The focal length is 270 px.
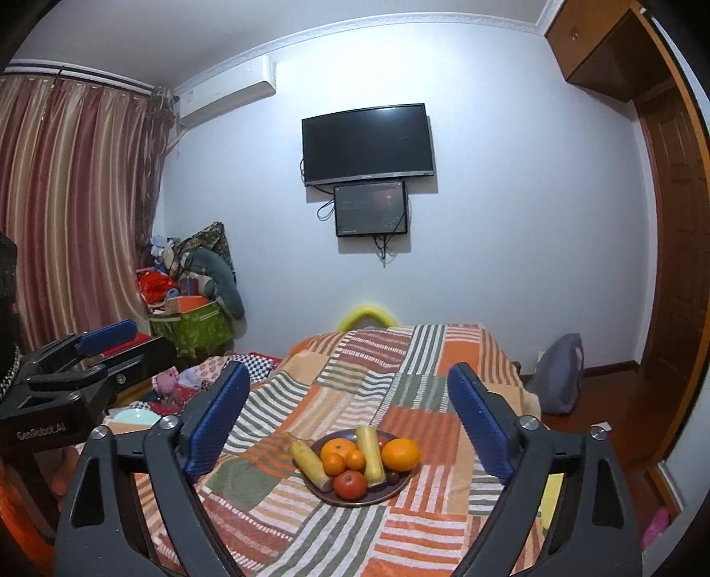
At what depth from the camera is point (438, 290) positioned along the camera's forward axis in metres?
1.494

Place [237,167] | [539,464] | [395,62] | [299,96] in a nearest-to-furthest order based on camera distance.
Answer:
1. [539,464]
2. [395,62]
3. [299,96]
4. [237,167]

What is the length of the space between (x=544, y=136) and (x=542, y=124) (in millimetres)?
83

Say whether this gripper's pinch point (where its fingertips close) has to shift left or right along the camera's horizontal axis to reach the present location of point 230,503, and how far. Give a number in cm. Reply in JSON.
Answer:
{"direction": "left", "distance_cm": 18.3}

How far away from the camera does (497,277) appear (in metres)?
1.388

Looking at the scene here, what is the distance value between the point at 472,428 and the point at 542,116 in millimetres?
1879

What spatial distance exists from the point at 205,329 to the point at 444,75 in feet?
7.148

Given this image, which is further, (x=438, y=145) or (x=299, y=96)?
(x=299, y=96)

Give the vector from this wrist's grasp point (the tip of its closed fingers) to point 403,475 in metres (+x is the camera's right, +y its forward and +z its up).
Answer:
(0.090, 0.243, -0.259)

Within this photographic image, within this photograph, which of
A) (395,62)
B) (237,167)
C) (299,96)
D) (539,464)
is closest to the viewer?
(539,464)

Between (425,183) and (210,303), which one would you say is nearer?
(425,183)

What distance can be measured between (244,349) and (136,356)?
1.975m

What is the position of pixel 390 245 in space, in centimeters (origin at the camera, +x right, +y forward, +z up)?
(24.2, 150.9, 27.2)

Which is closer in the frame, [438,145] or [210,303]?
[438,145]

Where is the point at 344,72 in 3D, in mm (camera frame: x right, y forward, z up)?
(-20, 1323, 1411)

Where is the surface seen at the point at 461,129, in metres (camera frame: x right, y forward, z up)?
(0.644, 1.254, 0.930)

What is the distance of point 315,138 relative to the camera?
140.4 centimetres

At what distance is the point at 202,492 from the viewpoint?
1.067 feet

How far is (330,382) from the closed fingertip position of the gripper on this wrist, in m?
0.605

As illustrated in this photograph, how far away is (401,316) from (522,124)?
1.410 meters

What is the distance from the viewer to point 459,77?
1.163 metres

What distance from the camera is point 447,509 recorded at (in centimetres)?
29.5

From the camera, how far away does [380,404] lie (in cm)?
59.9

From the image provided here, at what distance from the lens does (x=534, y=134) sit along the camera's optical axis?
113.0cm

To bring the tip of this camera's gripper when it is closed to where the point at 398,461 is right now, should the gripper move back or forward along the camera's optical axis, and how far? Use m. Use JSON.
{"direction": "forward", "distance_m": 0.240}

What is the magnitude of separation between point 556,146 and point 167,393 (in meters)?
2.404

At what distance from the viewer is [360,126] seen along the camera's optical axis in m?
1.328
